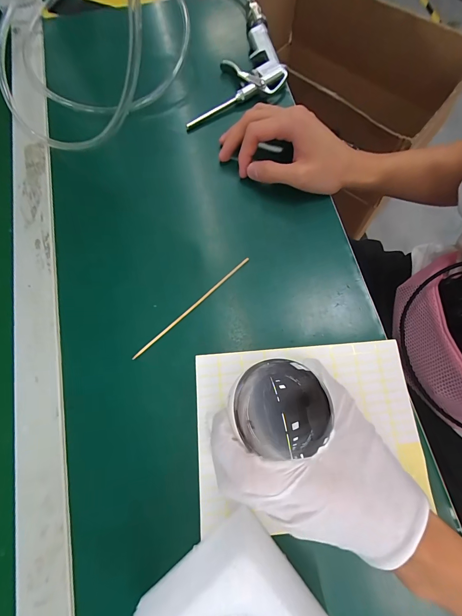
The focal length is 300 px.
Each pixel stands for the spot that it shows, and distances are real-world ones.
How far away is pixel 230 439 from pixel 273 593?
0.078 metres

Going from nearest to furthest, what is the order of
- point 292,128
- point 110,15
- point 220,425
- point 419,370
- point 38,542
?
point 220,425 → point 38,542 → point 292,128 → point 419,370 → point 110,15

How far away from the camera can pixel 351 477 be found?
0.179m

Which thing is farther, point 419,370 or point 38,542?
point 419,370

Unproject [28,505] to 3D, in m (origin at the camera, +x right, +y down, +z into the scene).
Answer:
(-0.162, 0.160, 0.250)

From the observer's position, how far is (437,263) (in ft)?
1.430

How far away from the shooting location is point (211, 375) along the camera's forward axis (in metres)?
0.271

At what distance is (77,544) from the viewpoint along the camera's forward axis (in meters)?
0.239

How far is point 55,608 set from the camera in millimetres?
226

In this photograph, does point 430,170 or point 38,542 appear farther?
point 430,170

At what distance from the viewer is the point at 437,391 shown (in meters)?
0.368

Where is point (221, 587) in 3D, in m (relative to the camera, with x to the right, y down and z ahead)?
(-0.004, 0.145, 0.150)

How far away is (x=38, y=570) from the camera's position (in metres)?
0.233

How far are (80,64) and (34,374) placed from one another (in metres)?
0.443

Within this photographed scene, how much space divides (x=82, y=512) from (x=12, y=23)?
0.625m

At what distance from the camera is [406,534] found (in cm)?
17.6

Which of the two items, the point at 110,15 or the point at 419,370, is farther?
the point at 110,15

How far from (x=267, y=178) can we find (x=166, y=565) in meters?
0.364

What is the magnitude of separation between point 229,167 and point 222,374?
0.790ft

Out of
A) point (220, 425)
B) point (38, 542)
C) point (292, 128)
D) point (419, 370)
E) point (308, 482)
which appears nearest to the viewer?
point (308, 482)

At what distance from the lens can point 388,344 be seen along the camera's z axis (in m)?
0.270

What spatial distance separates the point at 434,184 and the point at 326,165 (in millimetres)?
177

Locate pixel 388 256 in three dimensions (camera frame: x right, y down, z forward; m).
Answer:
(0.292, -0.094, 0.525)
